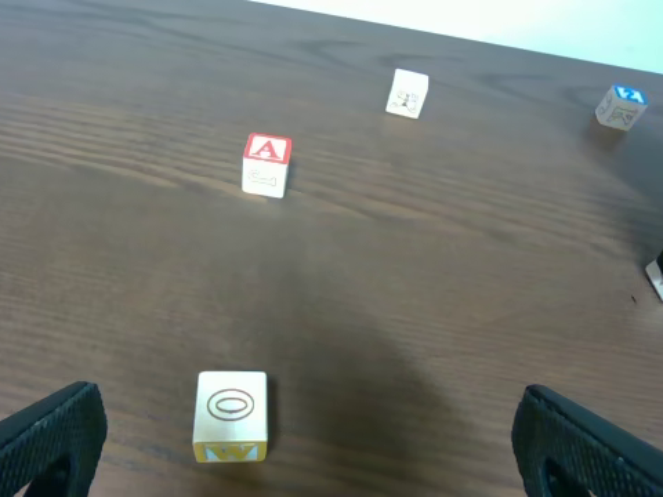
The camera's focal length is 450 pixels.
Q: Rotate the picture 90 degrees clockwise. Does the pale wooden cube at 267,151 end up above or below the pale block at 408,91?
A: Above.
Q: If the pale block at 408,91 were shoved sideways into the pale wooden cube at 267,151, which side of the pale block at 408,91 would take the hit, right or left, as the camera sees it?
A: Left.
